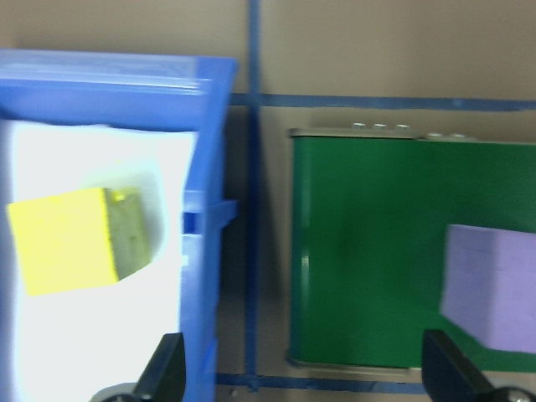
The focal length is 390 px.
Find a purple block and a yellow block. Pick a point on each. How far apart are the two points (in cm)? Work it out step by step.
Purple block: at (490, 274), depth ≈ 22.8 cm
Yellow block: at (80, 239), depth ≈ 24.0 cm
Difference in the image plane ≈ 24.8 cm
Depth difference = 24.0 - 22.8 = 1.2 cm
Distance = √(difference in the image plane² + depth difference²) = √(24.8² + 1.2²) = 24.8 cm
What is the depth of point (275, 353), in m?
0.334
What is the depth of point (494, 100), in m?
0.313
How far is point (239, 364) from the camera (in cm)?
33.6
